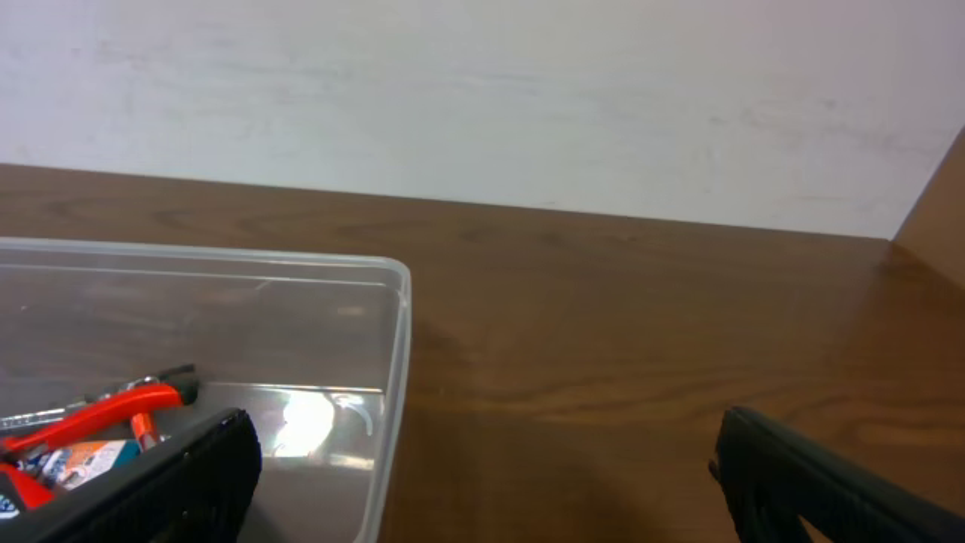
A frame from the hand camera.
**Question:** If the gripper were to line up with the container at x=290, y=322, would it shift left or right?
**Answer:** Left, I think.

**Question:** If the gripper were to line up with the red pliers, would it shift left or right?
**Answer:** Left, I think.

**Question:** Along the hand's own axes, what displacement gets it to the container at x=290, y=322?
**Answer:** The gripper should go 0.116 meters to the left, 0.082 meters down and 0.186 meters forward.

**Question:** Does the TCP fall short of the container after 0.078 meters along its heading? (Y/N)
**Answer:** Y.

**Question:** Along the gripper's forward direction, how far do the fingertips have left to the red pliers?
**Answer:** 0.141 meters or so.

